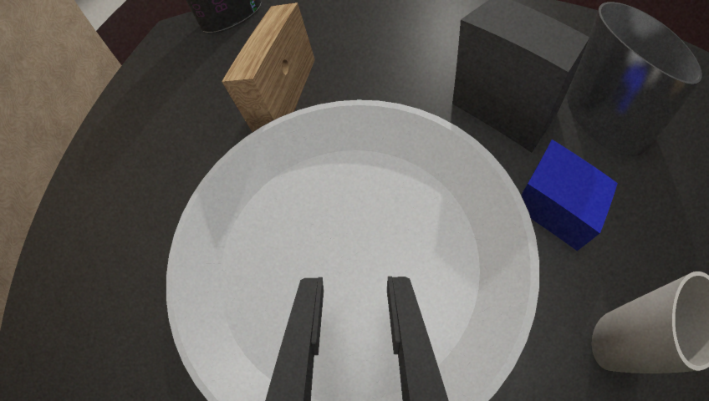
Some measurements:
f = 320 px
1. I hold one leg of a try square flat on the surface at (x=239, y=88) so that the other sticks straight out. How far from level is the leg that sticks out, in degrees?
0 degrees
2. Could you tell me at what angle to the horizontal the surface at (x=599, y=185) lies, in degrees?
0 degrees
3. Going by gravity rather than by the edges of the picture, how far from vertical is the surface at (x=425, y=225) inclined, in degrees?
90 degrees
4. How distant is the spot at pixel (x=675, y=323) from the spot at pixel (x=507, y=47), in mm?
153 millimetres
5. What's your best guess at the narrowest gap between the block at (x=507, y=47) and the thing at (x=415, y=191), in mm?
32 millimetres
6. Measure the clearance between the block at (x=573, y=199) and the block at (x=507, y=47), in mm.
9 millimetres
